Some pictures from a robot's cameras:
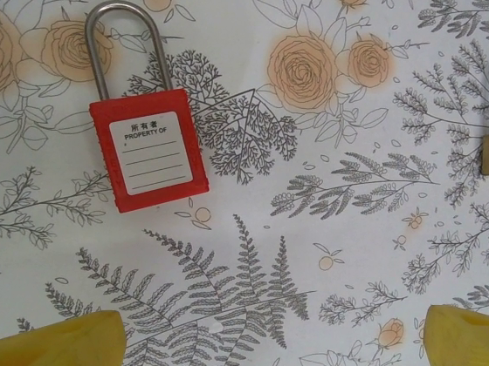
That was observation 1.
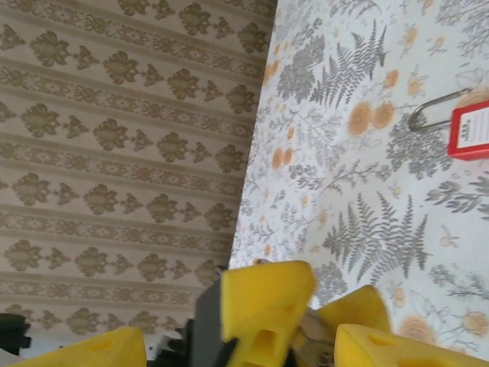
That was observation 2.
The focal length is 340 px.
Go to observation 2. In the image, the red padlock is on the right.
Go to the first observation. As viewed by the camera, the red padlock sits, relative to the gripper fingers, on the left.
